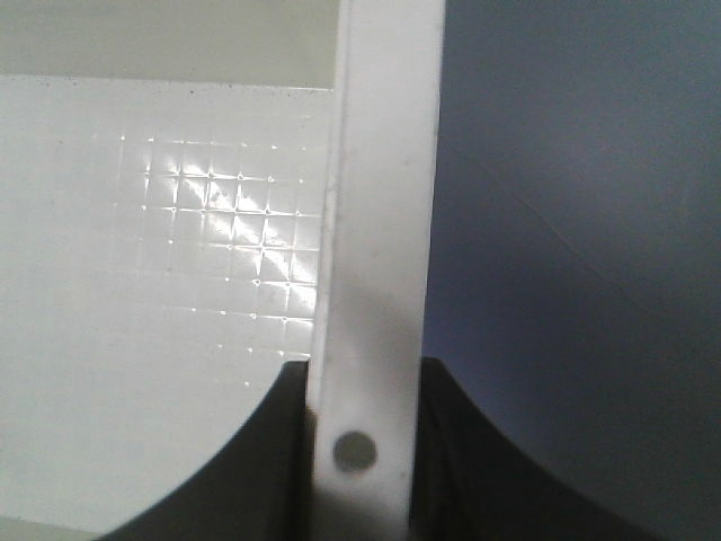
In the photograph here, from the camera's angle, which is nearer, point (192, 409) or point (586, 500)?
point (586, 500)

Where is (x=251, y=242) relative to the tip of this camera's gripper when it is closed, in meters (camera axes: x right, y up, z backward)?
(-0.063, 0.033, -0.194)

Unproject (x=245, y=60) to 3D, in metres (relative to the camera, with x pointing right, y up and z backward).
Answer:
(-0.059, 0.094, -0.281)

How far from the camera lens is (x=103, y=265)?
322 millimetres

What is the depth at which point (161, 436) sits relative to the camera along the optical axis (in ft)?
0.994

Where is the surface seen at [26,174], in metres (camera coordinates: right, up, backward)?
(-0.197, 0.043, -0.331)

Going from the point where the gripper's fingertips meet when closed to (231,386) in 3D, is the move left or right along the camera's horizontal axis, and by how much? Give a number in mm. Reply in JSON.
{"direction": "left", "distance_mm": 73}

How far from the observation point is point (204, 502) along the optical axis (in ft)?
0.227

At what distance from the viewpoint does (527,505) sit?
7.2cm

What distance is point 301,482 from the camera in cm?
9.1

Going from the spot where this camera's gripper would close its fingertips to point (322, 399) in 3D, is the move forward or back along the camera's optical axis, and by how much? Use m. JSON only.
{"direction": "back", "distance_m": 0.041}

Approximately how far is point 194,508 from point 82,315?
0.958 ft

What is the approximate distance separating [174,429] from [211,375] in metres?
0.037

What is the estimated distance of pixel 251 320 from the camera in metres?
0.311

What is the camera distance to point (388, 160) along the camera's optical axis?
0.286 feet

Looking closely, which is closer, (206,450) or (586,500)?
(586,500)

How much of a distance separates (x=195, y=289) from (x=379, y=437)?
253mm

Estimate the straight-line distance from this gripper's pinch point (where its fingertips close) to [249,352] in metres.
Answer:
0.202

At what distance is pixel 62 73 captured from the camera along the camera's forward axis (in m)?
0.323

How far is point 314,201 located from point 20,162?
0.176 metres

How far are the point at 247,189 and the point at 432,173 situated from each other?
0.241 meters

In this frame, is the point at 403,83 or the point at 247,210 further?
the point at 247,210

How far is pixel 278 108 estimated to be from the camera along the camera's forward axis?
310mm

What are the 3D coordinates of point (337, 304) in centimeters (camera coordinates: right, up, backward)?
(-0.4, -0.8, -8.3)
